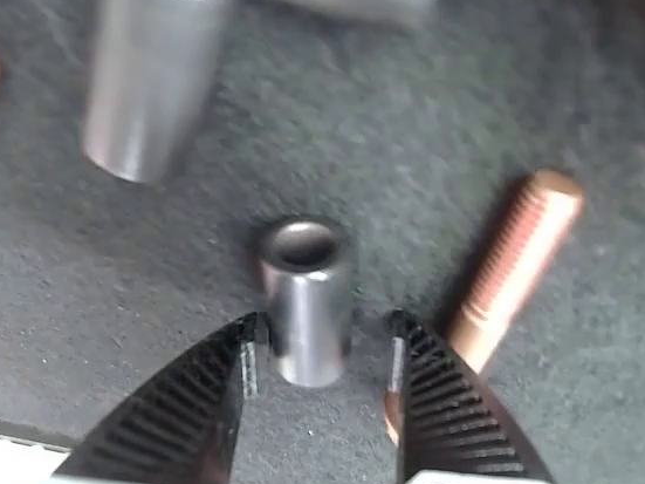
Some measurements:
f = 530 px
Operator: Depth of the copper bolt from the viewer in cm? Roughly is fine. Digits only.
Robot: 11
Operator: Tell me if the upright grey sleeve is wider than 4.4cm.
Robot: no
